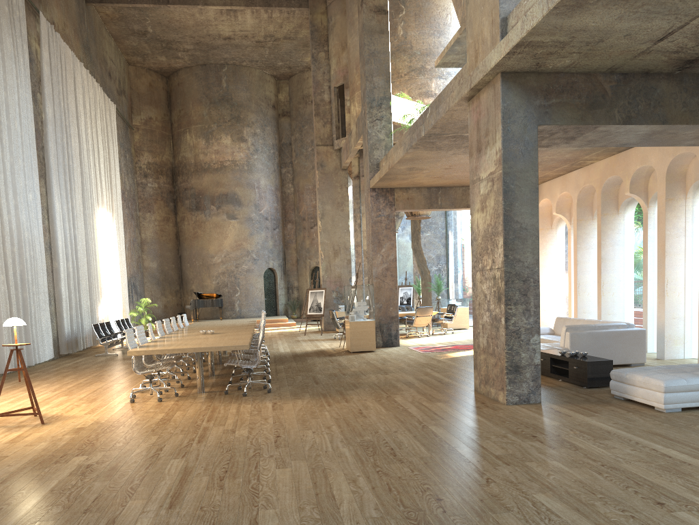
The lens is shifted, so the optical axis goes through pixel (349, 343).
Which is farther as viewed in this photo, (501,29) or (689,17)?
(501,29)

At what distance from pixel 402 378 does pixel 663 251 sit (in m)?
5.14

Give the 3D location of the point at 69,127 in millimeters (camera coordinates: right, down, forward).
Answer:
(-7874, -6082, 16897)

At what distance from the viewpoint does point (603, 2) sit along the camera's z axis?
5223 millimetres

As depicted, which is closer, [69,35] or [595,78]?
[595,78]

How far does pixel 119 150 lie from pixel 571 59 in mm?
21041

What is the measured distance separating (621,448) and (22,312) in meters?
12.4

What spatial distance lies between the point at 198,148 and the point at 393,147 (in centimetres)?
1665

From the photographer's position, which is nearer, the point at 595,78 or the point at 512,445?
the point at 512,445

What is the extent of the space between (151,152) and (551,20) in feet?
80.7

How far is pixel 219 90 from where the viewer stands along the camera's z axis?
87.0 feet

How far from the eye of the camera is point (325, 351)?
14354 millimetres

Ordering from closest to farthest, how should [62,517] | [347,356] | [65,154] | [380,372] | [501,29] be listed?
[62,517] → [501,29] → [380,372] → [347,356] → [65,154]

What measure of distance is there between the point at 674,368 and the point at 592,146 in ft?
10.5

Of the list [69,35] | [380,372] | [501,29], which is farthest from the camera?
[69,35]

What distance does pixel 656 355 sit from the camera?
11238mm

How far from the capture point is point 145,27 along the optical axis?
22.5 metres

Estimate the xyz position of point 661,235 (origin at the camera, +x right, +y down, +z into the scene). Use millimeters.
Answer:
(5434, -1885, 10461)

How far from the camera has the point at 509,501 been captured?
4.02 metres

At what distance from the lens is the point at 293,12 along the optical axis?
860 inches

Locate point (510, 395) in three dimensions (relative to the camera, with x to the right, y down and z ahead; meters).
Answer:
(1.93, 0.62, 7.19)

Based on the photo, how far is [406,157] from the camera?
439 inches

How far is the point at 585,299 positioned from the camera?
13.4m
